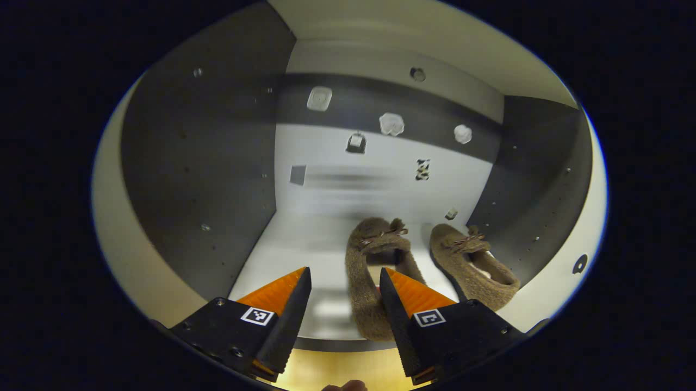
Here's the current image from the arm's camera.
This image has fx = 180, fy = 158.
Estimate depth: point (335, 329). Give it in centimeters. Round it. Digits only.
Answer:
14
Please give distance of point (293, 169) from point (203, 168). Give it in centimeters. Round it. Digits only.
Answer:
20
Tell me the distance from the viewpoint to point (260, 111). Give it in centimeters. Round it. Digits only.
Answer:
20
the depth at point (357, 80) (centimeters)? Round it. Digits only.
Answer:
24
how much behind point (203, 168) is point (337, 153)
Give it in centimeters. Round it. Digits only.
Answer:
19
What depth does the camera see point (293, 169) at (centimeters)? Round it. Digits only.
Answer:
31
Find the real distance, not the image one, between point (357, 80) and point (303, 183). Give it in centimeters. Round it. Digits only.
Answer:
24
